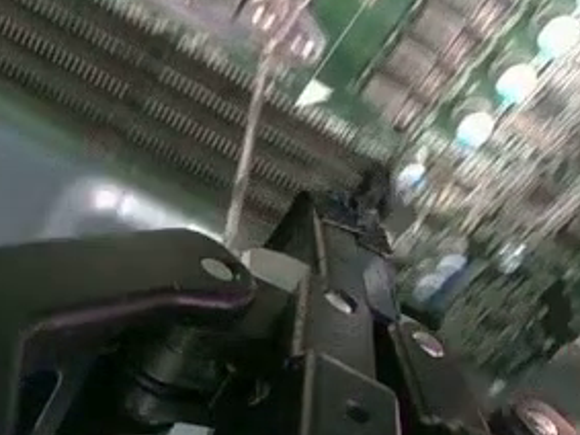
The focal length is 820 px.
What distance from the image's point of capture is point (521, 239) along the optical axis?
0.747ft

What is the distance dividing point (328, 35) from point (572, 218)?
83 millimetres

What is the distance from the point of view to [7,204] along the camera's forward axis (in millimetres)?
205

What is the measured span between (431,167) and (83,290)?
0.141 m

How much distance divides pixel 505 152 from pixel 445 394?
114 mm

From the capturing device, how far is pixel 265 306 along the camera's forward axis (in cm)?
11.8

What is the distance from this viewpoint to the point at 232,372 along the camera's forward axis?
0.362 ft

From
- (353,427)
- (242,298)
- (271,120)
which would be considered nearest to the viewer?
(353,427)

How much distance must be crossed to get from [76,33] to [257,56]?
45 mm

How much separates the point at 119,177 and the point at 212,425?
12.9 centimetres

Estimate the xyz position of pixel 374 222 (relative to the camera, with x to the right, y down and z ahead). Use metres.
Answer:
(0.016, 0.001, 0.157)

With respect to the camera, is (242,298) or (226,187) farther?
(226,187)

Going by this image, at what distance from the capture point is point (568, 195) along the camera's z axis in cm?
21.8

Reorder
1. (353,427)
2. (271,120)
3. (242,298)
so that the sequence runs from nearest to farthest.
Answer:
(353,427), (242,298), (271,120)

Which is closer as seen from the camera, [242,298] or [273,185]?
[242,298]

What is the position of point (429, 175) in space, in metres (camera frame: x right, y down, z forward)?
(0.037, -0.011, 0.217)

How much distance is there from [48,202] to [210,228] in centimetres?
4.7

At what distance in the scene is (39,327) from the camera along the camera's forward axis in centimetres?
8.3

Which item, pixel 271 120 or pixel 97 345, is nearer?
pixel 97 345

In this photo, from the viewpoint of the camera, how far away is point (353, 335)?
0.370 feet

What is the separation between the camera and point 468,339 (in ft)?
0.829

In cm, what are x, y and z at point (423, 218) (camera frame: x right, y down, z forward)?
(3.7, 0.1, 22.6)

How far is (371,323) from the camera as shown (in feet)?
0.392
